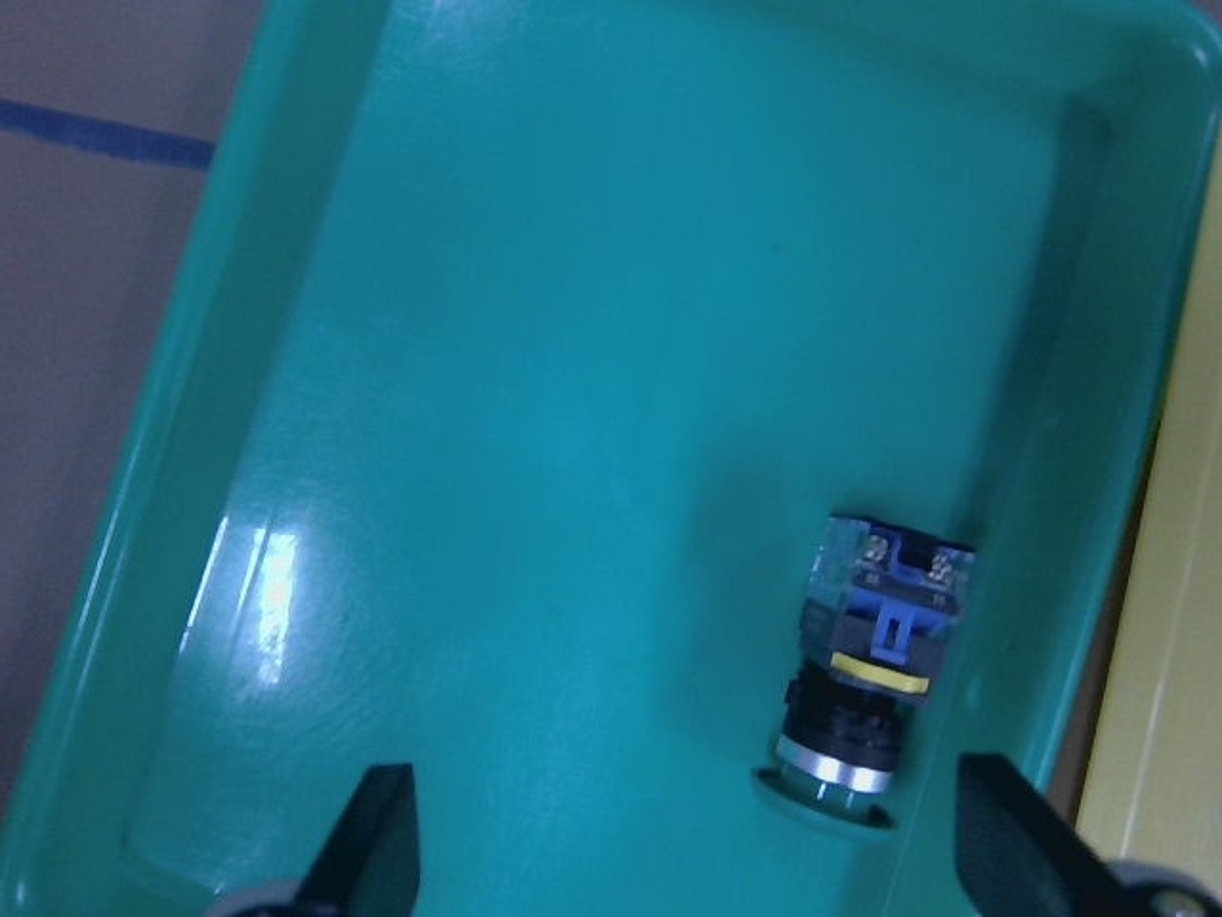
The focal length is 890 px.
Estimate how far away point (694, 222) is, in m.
0.254
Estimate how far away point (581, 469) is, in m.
0.252
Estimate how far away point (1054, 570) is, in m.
0.234
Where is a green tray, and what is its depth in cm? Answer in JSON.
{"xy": [569, 297], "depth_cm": 25.3}
